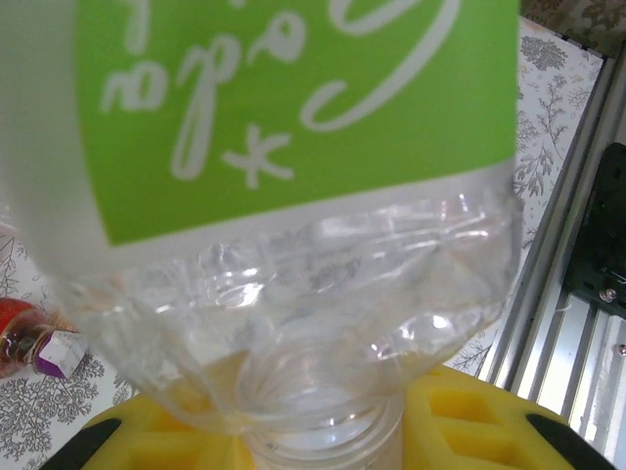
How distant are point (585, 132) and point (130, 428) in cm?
53.9

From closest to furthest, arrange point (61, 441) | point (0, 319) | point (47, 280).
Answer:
point (0, 319) < point (61, 441) < point (47, 280)

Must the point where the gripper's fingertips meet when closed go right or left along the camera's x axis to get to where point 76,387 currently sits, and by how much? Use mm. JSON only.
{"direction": "left", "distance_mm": 185}

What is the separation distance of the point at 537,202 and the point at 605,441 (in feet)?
0.732

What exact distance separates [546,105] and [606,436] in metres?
0.353

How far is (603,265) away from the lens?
1.193ft

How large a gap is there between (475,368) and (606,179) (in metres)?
0.258

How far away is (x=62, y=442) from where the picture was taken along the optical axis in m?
0.275

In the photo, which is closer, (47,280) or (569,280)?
(47,280)

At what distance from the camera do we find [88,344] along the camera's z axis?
30.0cm

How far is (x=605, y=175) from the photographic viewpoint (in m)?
0.407

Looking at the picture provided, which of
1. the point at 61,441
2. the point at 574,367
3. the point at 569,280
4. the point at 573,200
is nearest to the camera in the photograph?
the point at 61,441

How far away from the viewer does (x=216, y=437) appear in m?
0.060

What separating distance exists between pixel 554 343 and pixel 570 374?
0.093ft

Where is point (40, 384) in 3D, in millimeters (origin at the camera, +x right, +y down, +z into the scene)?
(-210, 113, 287)

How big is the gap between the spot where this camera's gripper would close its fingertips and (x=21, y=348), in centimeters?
27.1

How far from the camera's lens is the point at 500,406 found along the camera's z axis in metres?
0.065

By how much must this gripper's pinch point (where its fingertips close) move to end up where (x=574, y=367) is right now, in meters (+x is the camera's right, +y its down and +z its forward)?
(0.229, 0.084, 0.243)

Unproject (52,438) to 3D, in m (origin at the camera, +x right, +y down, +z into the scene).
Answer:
(-0.193, 0.148, 0.275)

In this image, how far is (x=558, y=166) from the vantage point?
41.9 centimetres

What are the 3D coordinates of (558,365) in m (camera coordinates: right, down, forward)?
(0.215, 0.115, 0.335)

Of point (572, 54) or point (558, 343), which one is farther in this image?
point (572, 54)

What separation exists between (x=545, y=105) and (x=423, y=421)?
503 millimetres

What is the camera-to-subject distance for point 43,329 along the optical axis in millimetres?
276

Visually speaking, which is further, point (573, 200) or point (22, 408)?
point (573, 200)

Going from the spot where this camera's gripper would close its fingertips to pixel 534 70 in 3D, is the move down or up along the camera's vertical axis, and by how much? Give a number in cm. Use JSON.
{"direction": "up", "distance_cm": 24.1}

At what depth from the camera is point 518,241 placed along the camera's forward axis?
37.9 cm
